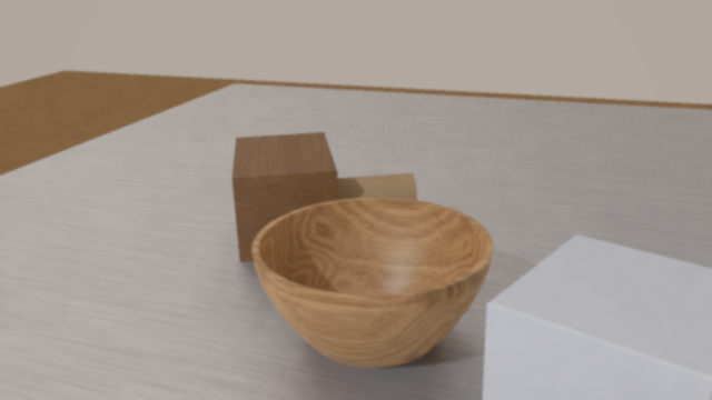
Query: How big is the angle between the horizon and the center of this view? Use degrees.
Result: 21 deg
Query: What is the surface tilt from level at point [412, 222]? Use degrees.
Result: 74 deg
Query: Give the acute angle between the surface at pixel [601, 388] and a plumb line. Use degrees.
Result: 0 deg
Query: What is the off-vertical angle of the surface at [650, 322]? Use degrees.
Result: 90 deg
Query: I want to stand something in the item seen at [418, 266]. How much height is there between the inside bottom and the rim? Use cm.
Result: 4 cm
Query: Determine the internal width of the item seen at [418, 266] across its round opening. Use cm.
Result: 9 cm
